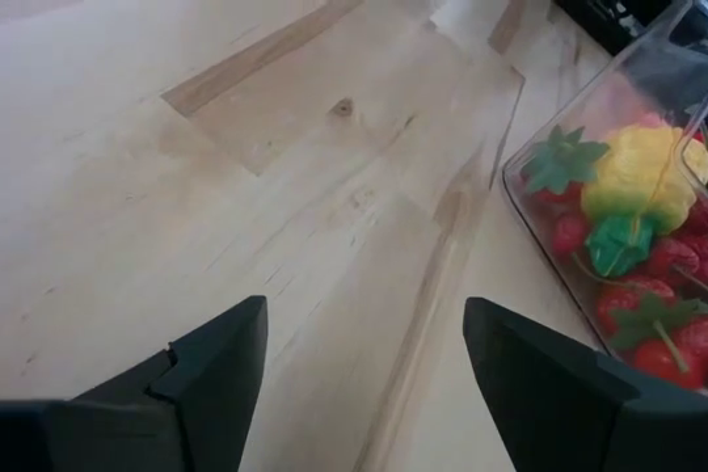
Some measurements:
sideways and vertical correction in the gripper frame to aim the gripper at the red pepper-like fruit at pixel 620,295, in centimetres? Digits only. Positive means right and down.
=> 12.6, 3.6
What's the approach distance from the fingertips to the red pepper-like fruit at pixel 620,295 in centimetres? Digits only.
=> 8.0
